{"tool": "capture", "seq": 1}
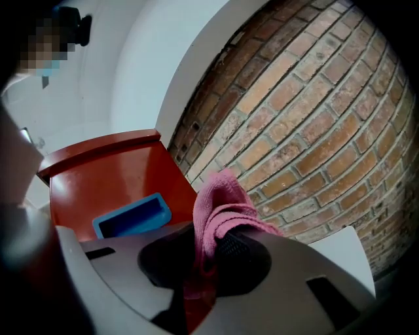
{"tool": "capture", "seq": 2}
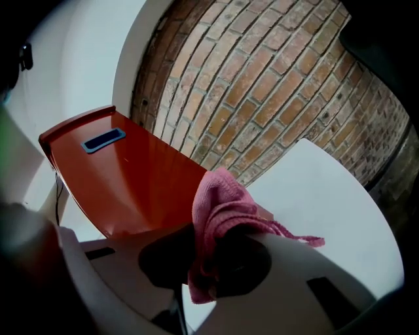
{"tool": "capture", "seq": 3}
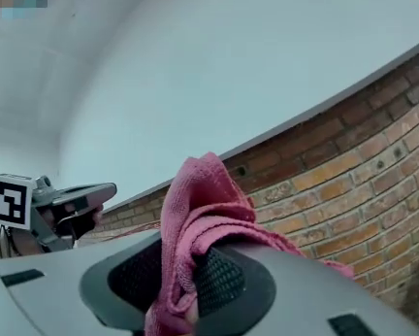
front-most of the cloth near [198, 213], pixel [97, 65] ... The cloth near [198, 213]
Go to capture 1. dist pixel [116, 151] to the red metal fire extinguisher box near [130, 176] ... 4.7 centimetres
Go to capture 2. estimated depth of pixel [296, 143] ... 28.8 centimetres
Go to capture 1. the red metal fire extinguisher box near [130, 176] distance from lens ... 10.7 centimetres
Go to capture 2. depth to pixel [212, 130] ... 36.6 centimetres
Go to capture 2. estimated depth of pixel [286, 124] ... 27.2 centimetres
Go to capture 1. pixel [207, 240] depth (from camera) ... 7.9 centimetres
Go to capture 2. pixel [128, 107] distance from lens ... 34.9 centimetres
